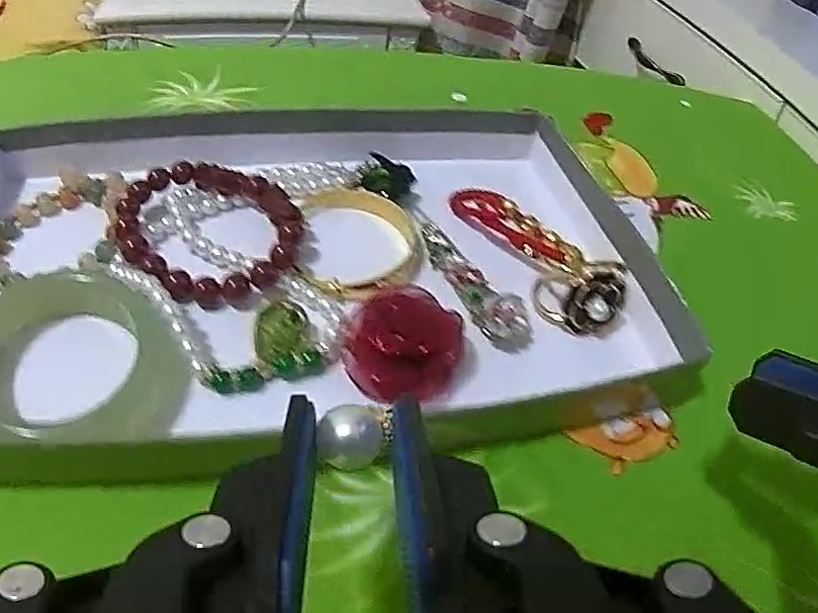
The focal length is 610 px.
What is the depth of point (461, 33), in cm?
97.8
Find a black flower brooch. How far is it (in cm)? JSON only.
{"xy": [594, 299], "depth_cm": 23.3}
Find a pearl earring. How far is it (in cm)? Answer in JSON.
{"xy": [347, 438], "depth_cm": 12.2}
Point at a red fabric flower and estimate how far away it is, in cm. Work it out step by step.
Position in the image: (402, 343)
Endpoints: (342, 344), (466, 344)
Apparent size = 466 - 342 = 124 px
Physical size ~ 4.4 cm
Depth = focal length * physical size / apparent size = 610 * 4.4 / 124 = 21.6 cm
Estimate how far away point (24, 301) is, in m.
0.21
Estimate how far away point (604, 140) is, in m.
0.38
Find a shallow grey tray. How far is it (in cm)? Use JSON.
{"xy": [199, 462], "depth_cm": 17.1}
